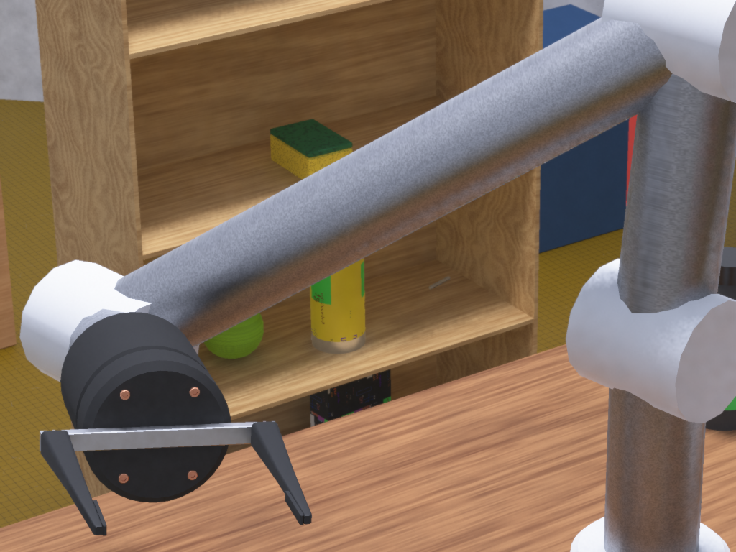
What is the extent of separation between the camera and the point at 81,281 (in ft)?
3.99

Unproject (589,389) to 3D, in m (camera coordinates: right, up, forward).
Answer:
(0.148, -0.076, 1.473)

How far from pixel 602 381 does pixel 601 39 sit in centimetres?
18.9

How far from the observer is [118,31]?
6.979 ft

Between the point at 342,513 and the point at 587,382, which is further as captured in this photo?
the point at 587,382

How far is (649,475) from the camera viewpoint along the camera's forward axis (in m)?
1.18

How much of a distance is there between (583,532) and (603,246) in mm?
2538

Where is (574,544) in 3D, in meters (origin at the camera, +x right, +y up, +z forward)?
(0.116, -0.151, 1.241)

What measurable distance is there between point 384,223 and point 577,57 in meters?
0.13

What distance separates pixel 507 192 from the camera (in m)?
2.54

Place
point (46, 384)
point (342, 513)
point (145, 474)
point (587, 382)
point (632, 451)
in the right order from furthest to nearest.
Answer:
point (46, 384), point (587, 382), point (342, 513), point (632, 451), point (145, 474)

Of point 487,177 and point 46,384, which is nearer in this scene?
point 487,177

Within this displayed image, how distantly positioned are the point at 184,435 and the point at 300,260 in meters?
0.14

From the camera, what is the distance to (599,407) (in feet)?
4.76

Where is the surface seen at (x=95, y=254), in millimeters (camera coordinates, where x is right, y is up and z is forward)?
(-285, 23, 2314)

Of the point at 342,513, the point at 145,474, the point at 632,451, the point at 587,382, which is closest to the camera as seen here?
the point at 145,474

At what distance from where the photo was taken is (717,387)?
1.16 meters

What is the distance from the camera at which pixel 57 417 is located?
10.681ft

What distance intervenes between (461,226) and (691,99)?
1540 millimetres

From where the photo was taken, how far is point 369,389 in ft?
8.61

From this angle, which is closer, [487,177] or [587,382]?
[487,177]

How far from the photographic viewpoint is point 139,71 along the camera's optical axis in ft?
7.81

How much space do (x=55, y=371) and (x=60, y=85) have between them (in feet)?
3.62
